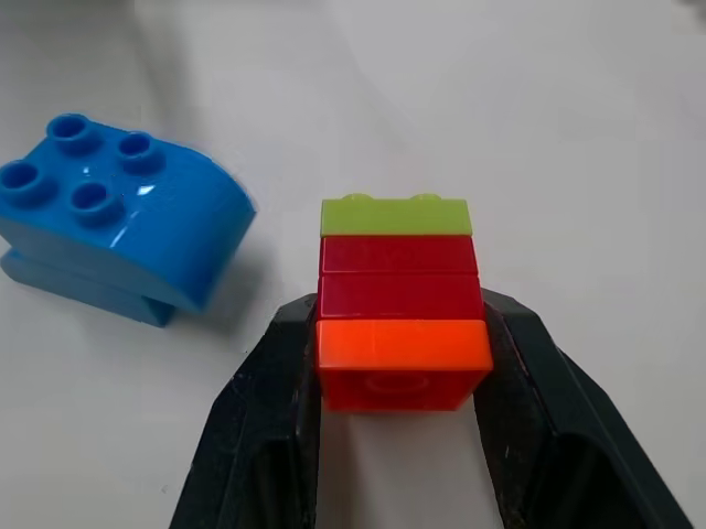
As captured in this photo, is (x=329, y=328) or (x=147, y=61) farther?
(x=147, y=61)

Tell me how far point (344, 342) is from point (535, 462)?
34mm

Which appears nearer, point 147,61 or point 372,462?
point 372,462

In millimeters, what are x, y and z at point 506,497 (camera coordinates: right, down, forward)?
(26, 38, 71)

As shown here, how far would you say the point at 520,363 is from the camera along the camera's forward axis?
0.227 feet

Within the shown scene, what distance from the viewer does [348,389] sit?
0.083 metres

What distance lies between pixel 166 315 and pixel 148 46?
5.08 inches

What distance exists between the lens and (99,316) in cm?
11.3

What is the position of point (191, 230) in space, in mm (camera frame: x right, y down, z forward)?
(-33, -7, 92)

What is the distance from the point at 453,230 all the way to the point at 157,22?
0.577 ft

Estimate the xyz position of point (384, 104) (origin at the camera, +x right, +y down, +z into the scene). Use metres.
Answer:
(0.014, -0.064, 0.172)

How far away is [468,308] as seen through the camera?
0.258ft

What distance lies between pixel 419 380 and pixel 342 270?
2.5 centimetres

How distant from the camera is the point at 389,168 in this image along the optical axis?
152mm

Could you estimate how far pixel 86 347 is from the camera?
10.8 cm

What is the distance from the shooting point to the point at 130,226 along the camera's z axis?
0.283ft

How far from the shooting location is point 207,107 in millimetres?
162

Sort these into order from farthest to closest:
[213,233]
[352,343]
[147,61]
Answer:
[147,61]
[213,233]
[352,343]

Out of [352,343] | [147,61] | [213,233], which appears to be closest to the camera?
[352,343]

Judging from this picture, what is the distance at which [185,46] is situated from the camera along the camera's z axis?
0.181 m

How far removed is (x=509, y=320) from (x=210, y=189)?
68mm

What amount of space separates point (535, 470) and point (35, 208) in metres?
0.101
